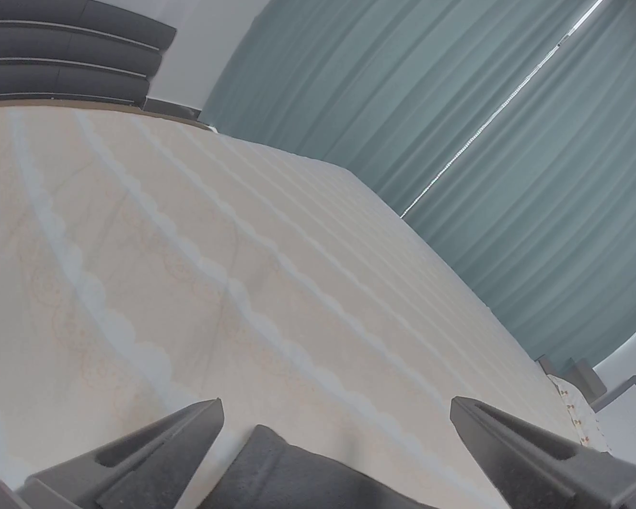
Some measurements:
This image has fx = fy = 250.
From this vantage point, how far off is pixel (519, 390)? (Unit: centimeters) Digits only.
40.8
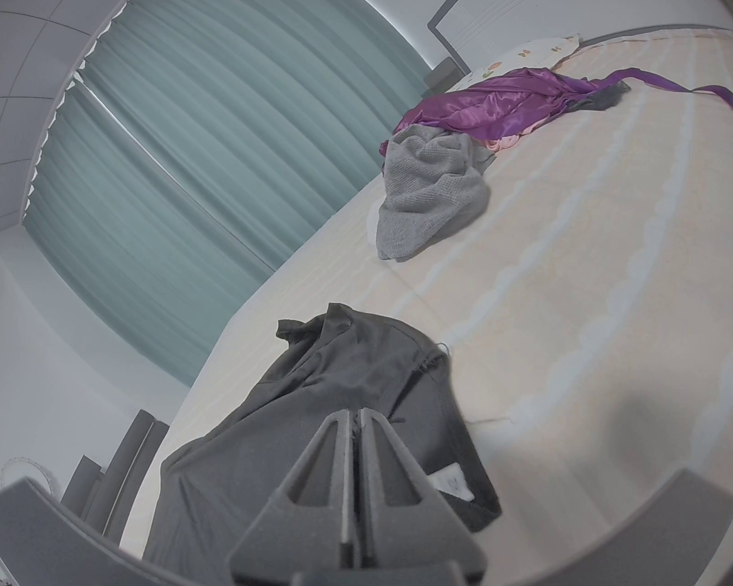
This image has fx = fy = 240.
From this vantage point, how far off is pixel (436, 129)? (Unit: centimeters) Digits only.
30.1
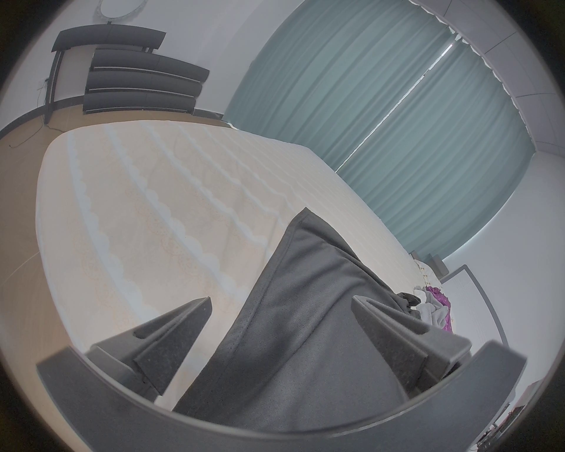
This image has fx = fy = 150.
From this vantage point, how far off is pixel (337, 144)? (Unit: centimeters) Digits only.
140.3
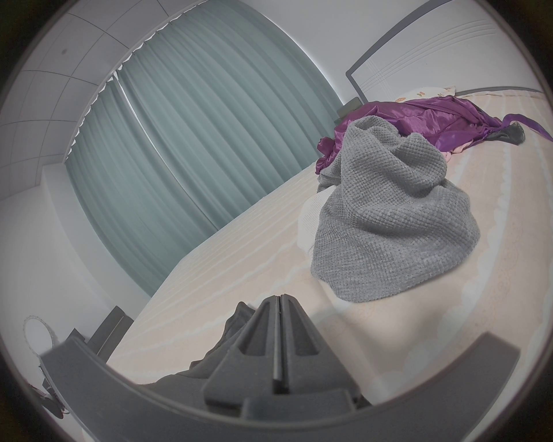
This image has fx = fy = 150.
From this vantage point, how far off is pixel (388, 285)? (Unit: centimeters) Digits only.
8.8
